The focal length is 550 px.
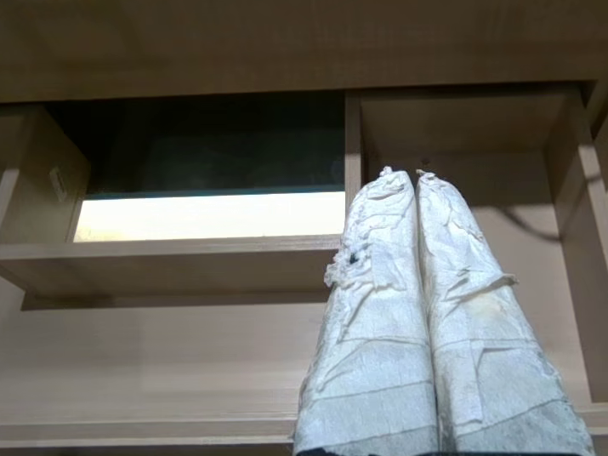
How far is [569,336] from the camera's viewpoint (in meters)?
0.606

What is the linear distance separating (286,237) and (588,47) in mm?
365

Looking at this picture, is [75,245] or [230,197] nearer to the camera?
[75,245]

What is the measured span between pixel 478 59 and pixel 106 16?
0.363 metres

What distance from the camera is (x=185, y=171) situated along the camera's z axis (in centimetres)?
84.6

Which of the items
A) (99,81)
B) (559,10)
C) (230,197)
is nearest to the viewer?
(559,10)

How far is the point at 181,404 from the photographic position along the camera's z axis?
640 millimetres

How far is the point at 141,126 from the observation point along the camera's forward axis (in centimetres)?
89.7

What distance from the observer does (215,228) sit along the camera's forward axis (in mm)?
788

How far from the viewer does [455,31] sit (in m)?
0.517

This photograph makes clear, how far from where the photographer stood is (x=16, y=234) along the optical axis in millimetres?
669

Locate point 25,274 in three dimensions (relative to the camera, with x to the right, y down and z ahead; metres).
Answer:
(-0.313, 0.052, 0.658)

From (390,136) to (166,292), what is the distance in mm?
343

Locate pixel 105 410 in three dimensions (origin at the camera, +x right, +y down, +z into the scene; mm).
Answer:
(-222, 207, 650)

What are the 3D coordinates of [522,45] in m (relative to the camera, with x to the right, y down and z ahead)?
(0.218, -0.182, 0.527)

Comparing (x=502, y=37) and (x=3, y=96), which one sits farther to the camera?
(x=3, y=96)

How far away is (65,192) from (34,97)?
15.5 cm

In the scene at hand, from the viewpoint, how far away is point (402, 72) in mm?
579

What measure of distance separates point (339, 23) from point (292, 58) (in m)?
0.068

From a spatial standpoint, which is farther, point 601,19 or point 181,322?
point 181,322

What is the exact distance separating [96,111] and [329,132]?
37.7cm

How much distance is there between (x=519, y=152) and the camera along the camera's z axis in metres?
0.726

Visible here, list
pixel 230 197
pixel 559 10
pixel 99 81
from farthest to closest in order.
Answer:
pixel 230 197 → pixel 99 81 → pixel 559 10
